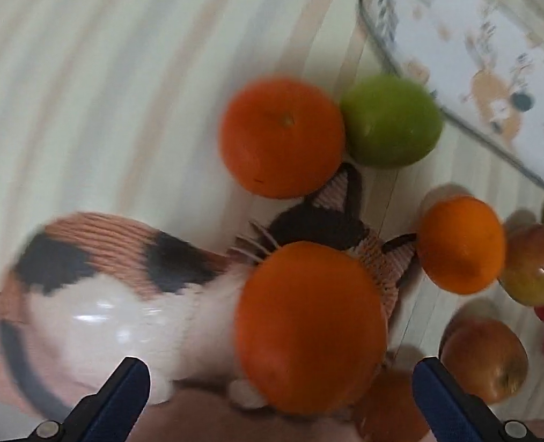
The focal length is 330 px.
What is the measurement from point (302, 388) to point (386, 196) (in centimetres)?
13.1

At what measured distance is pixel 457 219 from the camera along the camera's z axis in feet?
0.550

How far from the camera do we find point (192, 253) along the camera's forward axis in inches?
7.19

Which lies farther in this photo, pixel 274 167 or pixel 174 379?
pixel 174 379

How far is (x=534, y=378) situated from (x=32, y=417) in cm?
44.9

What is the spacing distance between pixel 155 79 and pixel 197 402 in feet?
0.662

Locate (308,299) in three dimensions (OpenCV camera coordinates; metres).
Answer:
(0.015, 0.031, 0.129)

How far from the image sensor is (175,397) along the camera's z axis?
0.177m

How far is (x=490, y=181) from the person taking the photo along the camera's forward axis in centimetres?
21.7

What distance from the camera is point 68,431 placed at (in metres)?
0.063

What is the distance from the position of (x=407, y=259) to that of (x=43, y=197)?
23.7cm

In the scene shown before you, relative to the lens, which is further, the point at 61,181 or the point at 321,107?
the point at 61,181

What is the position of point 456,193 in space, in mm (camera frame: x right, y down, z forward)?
(131, -23, 210)

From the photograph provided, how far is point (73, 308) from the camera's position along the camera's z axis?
0.170 meters

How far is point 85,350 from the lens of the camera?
0.556ft

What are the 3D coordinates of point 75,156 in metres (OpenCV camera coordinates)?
(-0.119, -0.043, 0.173)

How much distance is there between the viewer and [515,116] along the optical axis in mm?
217

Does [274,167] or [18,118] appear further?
[18,118]

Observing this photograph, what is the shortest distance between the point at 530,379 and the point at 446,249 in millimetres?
217

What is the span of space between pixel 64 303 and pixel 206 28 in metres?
0.195

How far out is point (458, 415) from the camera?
0.072m
